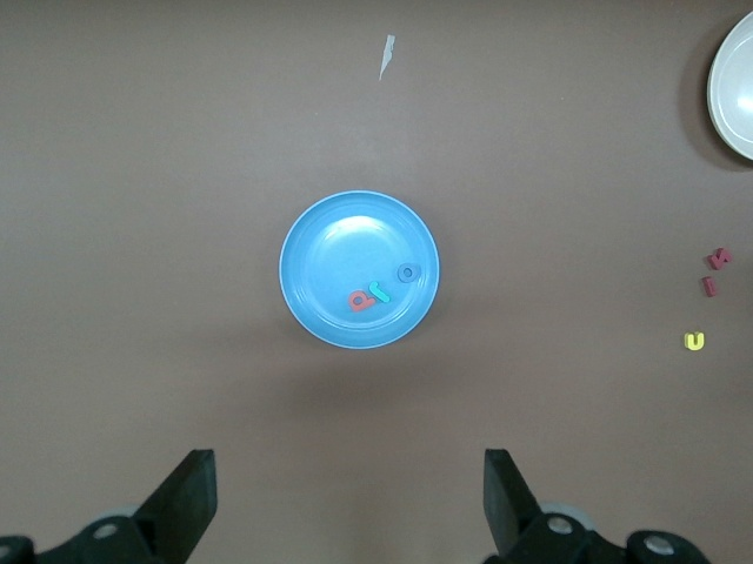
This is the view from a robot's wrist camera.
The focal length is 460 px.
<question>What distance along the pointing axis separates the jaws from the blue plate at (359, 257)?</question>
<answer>Roughly 42.7 cm ahead of the tips.</answer>
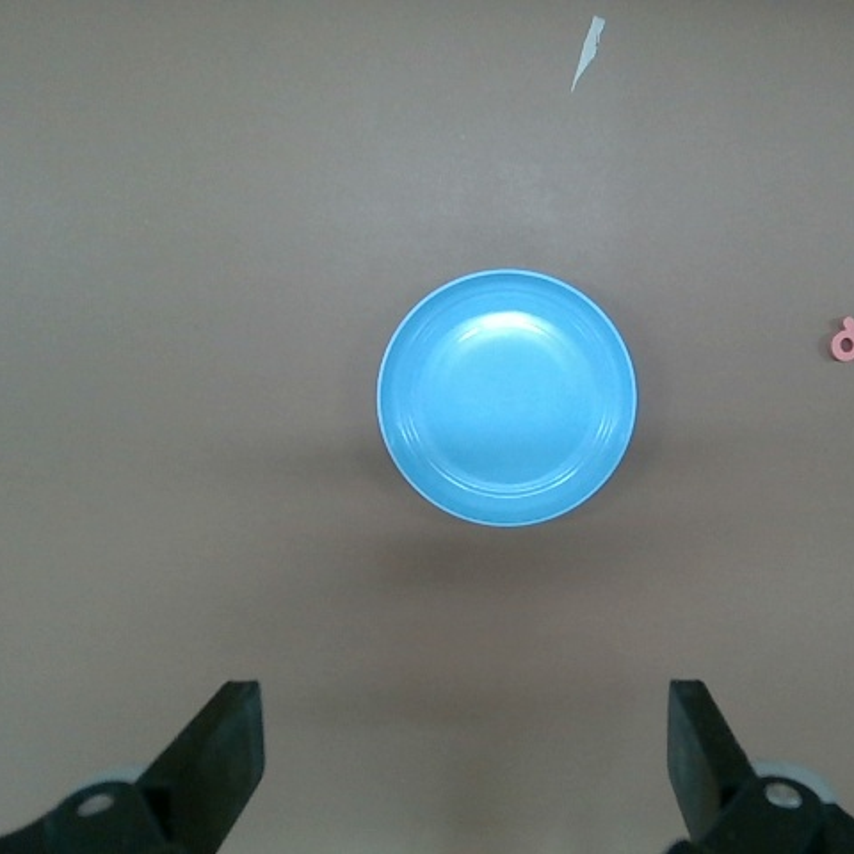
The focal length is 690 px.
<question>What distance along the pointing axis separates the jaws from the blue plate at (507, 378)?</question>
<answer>Roughly 38.8 cm ahead of the tips.</answer>
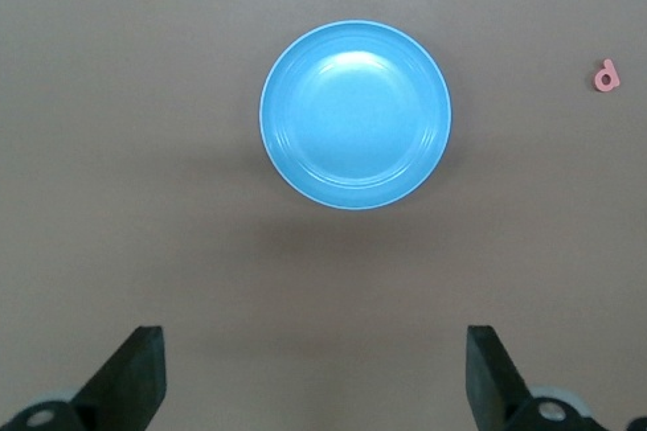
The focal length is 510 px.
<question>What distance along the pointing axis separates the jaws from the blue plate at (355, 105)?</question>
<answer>Roughly 39.3 cm ahead of the tips.</answer>
